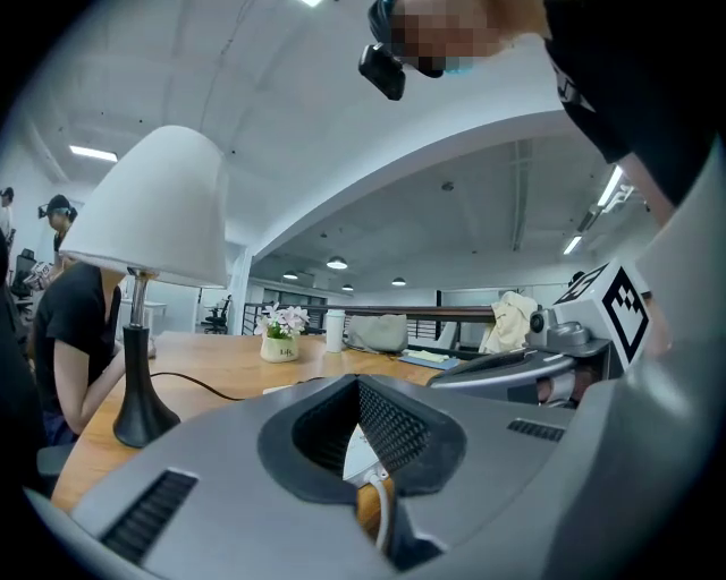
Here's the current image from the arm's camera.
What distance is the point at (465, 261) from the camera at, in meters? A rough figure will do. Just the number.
4.9
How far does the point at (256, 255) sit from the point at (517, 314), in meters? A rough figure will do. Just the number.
4.5
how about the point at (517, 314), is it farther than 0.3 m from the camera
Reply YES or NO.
YES.
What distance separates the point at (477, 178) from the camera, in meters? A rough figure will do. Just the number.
2.0
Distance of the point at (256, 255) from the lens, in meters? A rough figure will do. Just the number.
3.7
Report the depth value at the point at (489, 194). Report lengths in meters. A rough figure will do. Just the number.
2.3
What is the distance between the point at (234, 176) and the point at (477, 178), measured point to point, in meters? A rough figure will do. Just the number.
4.7
